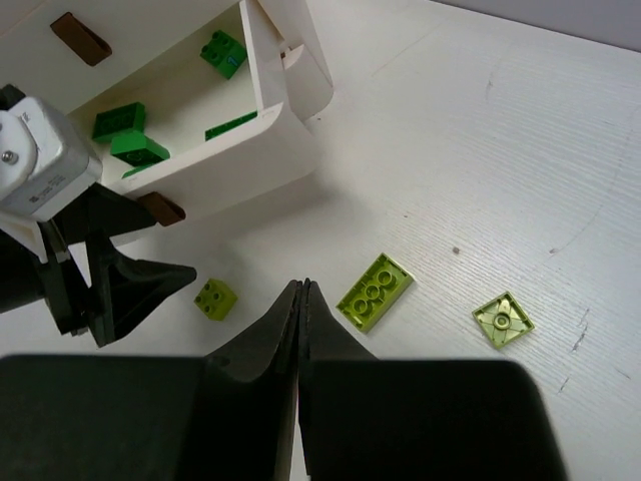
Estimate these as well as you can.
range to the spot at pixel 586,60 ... 0.335 m
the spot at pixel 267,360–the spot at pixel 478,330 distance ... 0.280 m
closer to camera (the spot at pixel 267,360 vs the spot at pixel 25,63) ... the spot at pixel 267,360
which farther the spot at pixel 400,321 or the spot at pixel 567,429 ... the spot at pixel 400,321
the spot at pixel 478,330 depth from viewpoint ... 0.316 m
